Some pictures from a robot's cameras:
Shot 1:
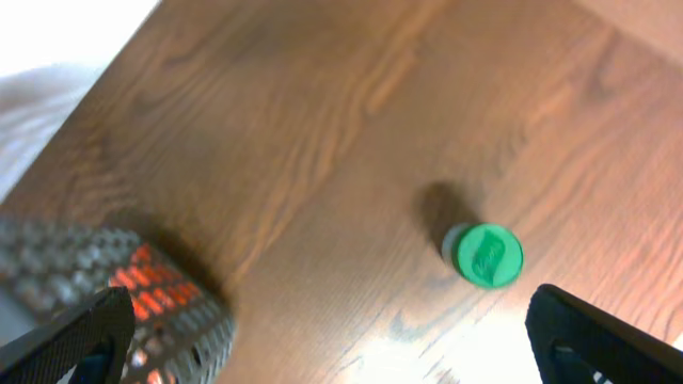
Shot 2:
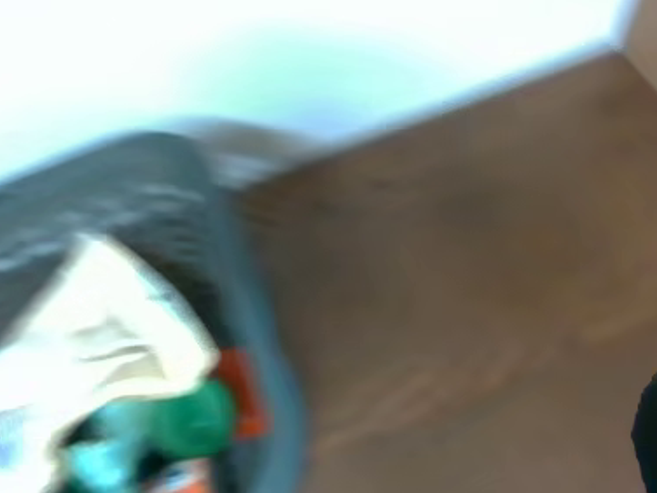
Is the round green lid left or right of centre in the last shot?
left
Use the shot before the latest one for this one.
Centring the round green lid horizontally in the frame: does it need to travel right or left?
left
